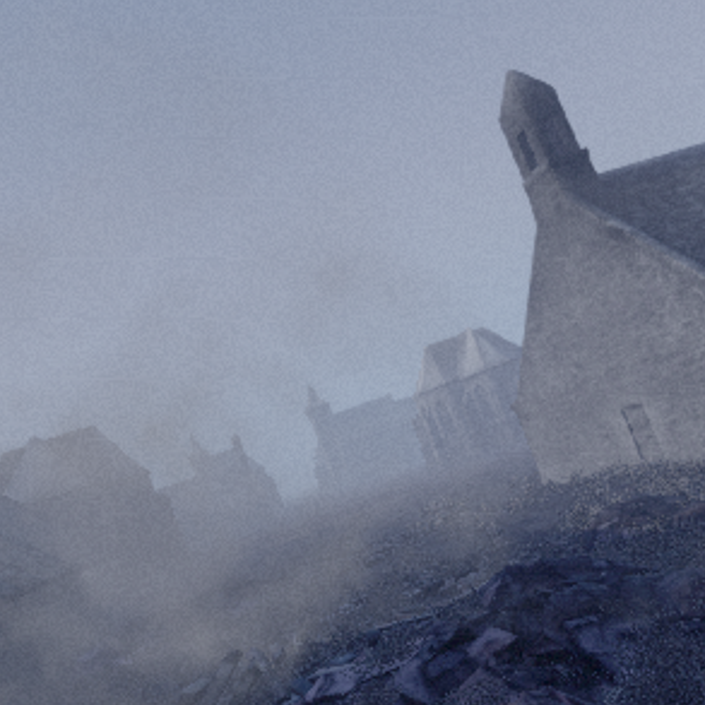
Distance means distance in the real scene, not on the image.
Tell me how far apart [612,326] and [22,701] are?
18.6m

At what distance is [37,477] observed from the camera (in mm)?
49907

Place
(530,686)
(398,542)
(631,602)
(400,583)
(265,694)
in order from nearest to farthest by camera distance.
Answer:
(530,686)
(631,602)
(265,694)
(400,583)
(398,542)

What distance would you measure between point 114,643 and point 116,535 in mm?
26797

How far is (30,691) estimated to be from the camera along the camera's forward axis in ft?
56.4

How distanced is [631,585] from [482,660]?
2280mm

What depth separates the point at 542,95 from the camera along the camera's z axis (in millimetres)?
24732

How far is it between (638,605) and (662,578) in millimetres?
800

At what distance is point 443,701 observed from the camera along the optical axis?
901cm

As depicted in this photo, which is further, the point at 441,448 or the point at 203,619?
the point at 441,448

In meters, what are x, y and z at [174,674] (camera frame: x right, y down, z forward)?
(-3.67, 6.55, 15.19)

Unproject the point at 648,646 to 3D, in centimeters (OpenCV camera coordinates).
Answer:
(295, 299, 809)

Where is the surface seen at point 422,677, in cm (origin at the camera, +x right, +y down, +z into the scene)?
(81, 398, 946)

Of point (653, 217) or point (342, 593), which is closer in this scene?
point (342, 593)

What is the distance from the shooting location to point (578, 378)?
85.4 ft

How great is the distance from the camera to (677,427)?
72.5 ft

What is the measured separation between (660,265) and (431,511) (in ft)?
53.4

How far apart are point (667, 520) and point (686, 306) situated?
24.9 ft

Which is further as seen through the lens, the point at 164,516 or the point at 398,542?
the point at 164,516

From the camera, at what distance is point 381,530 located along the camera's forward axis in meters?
34.1

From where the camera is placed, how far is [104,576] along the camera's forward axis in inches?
1417

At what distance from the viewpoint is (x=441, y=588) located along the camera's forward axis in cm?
1580

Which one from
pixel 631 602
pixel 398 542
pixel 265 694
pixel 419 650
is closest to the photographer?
pixel 631 602
